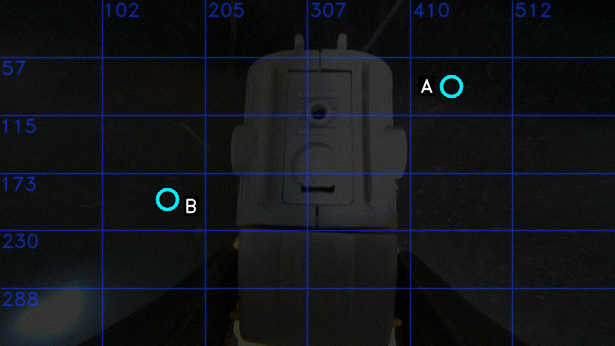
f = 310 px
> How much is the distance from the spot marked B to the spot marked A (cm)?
around 17.9 cm
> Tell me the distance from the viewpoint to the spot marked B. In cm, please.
around 17.2 cm
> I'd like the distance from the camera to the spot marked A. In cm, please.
around 18.9 cm
